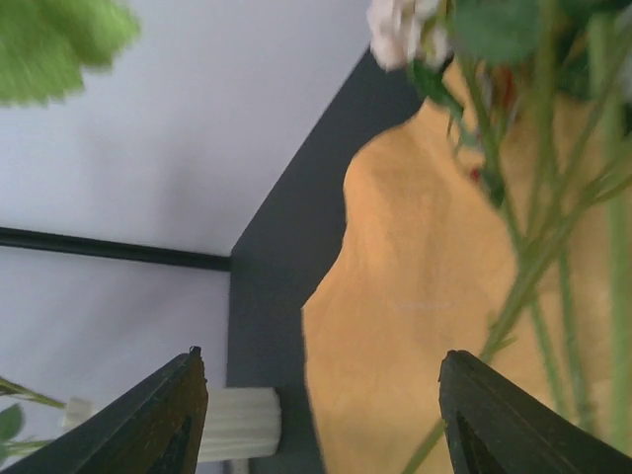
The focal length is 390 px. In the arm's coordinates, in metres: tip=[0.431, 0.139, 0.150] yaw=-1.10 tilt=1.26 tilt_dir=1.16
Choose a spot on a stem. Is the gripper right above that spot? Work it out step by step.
Stem: pixel (602, 24)
Spot straight below the gripper: right of the picture
Error right in the picture ≈ 0.039 m (as if seen from straight overhead; perspective puts the point's pixel left of the landing spot)
Error up in the picture ≈ 0.133 m
Picture right, in the arm's axes = (cos(yaw), sin(yaw)) = (cos(-1.10), sin(-1.10)) = (0.454, -0.891)
Picture up, in the arm's axes = (-sin(yaw), cos(yaw)) = (0.891, 0.454)
Move = error right × picture right + error up × picture up = 0.039 × (0.454, -0.891) + 0.133 × (0.891, 0.454) = (0.136, 0.026) m
Target = tip + move = (0.431, 0.139) + (0.136, 0.026) = (0.567, 0.165) m
Distance to move = √(0.136² + 0.026²) = 0.138 m
Lined up (within 0.02 m)? 0.138 ≥ 0.02, so no
